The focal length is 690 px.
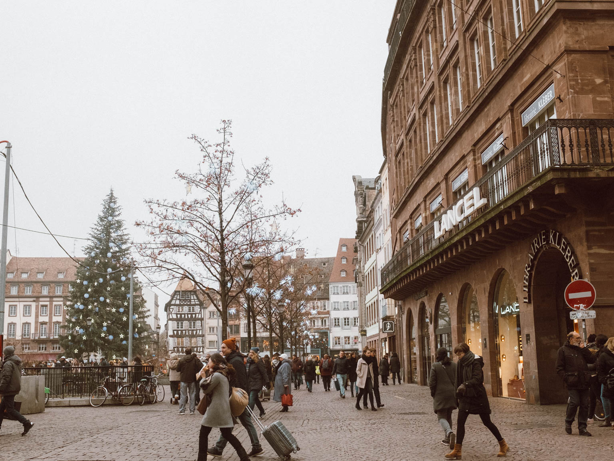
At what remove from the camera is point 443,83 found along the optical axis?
2857 cm

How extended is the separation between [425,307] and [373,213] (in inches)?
1259

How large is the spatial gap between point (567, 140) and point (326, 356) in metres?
25.6

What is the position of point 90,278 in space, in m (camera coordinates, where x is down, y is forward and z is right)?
(4.70, 67.40, -21.15)

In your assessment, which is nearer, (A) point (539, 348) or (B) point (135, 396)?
(A) point (539, 348)

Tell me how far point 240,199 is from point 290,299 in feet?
67.2

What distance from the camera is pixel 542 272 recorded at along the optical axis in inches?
730

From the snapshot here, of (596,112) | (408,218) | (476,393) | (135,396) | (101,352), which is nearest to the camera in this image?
(476,393)

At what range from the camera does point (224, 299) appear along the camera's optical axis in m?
27.9

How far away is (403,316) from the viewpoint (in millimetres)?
39322

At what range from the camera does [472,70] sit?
24318mm

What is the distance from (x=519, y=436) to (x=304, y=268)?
3280 centimetres

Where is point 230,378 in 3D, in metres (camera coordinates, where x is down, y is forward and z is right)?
(2.21, 10.30, -1.15)

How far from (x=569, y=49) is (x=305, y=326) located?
55.6 m

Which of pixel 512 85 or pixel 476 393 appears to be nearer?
pixel 476 393

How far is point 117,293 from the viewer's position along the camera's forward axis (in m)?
67.3

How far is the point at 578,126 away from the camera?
49.1 feet

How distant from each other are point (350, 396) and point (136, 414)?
424 inches

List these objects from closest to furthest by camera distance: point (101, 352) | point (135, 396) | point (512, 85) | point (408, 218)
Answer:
point (512, 85)
point (135, 396)
point (408, 218)
point (101, 352)

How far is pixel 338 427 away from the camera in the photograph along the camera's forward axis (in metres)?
14.9

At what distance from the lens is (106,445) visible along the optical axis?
12255mm

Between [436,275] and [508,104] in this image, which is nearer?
[508,104]

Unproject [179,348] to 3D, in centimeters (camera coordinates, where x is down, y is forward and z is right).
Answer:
(1330, 7765, -1440)
